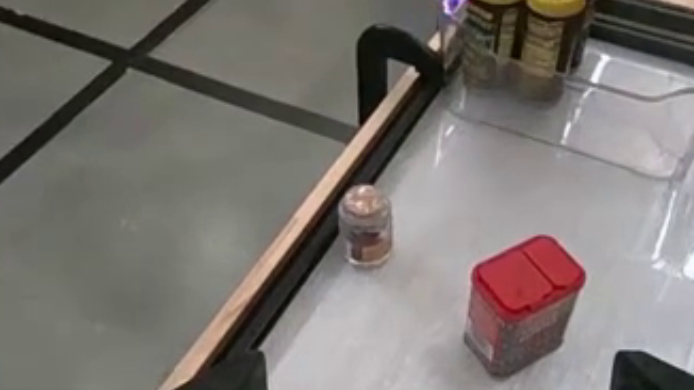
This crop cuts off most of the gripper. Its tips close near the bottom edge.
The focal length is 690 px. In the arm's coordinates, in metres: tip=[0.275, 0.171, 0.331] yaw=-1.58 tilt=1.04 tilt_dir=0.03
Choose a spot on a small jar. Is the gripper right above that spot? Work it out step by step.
Small jar: at (362, 209)
Spot straight below the gripper: below the image
Error right in the image: about -0.045 m
Error up in the image: about 0.302 m
Image right, in the arm's axes = (cos(yaw), sin(yaw)) = (cos(-1.58), sin(-1.58)) = (-0.009, -1.000)
Image up, in the arm's axes = (-sin(yaw), cos(yaw)) = (1.000, -0.009)
Move = error right * image right + error up * image up = -0.045 * (-0.009, -1.000) + 0.302 * (1.000, -0.009) = (0.302, 0.042) m
Goal = tip + move = (0.275, 0.171) + (0.302, 0.042) = (0.577, 0.213) m
Length of the move = sqrt(0.302^2 + 0.042^2) = 0.305 m
Lined up (within 0.02 m)? 0.305 >= 0.02, so no
